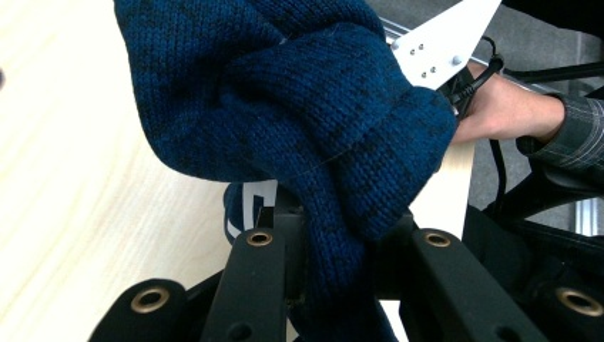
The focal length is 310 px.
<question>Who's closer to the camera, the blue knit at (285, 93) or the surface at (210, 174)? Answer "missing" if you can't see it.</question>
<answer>blue knit at (285, 93)</answer>
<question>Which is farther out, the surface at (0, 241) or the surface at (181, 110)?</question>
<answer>surface at (0, 241)</answer>
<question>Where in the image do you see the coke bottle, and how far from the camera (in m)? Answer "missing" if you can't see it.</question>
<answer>missing</answer>
